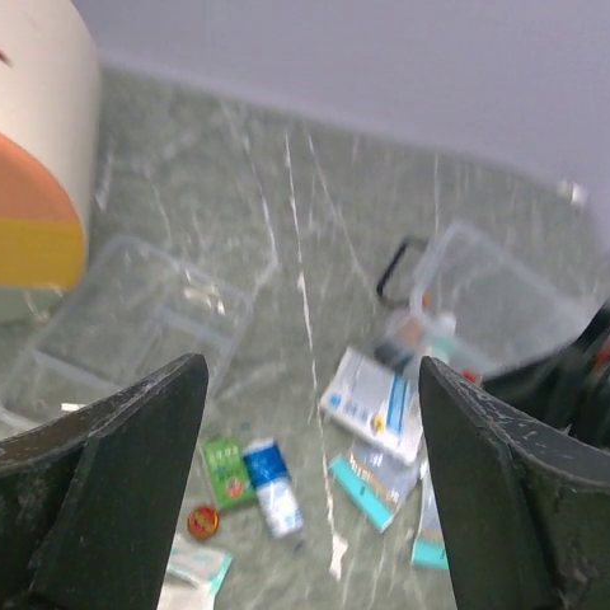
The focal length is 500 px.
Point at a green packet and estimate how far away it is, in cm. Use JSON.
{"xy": [233, 488], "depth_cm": 42.9}
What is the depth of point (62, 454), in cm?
7.5
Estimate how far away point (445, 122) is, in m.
0.809
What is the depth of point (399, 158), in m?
0.791
